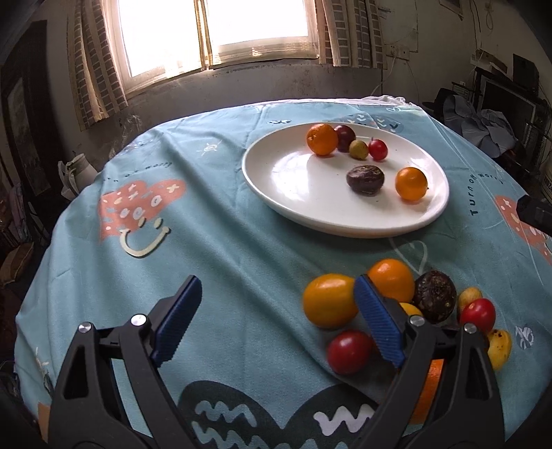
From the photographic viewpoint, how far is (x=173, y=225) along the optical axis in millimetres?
213

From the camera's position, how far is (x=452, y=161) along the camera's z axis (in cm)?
25.1

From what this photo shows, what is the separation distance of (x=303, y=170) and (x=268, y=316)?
187 millimetres

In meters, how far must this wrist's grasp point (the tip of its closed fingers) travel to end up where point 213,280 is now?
0.064

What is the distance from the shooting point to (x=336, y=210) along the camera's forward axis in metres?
0.207

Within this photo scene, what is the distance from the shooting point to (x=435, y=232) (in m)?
0.174

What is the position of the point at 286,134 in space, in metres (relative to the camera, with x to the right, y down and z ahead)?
(0.016, -0.131, 0.310)

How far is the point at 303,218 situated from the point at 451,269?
0.145 meters

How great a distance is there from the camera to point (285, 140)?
0.306 meters

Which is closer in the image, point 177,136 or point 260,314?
point 260,314

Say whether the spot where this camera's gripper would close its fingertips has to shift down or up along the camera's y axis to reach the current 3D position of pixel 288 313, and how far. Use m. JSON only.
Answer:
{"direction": "down", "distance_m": 0.032}

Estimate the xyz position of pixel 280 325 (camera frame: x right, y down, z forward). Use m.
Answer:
(0.003, 0.074, 0.134)

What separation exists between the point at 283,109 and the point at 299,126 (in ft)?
0.723

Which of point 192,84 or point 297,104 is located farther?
point 192,84

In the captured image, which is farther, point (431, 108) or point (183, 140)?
point (431, 108)

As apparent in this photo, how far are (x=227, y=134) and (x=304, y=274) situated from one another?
1.014 ft

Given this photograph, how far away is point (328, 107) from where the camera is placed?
1.595 feet

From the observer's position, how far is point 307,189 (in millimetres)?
238

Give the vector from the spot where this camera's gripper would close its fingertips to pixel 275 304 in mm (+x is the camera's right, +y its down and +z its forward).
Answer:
(0, 26, 13)

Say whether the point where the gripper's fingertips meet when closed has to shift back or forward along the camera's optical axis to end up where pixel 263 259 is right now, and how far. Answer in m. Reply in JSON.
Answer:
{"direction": "forward", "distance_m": 0.043}

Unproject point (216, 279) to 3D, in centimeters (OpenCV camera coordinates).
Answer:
(-5.0, 5.0, 16.6)

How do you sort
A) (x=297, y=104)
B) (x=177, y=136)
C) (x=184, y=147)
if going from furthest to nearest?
(x=297, y=104), (x=177, y=136), (x=184, y=147)

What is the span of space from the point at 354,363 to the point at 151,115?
1245 mm

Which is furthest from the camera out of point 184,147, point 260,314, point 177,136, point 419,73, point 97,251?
point 419,73

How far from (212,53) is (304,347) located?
1096 mm

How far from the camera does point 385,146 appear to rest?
0.263 m

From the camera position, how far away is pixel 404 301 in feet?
0.387
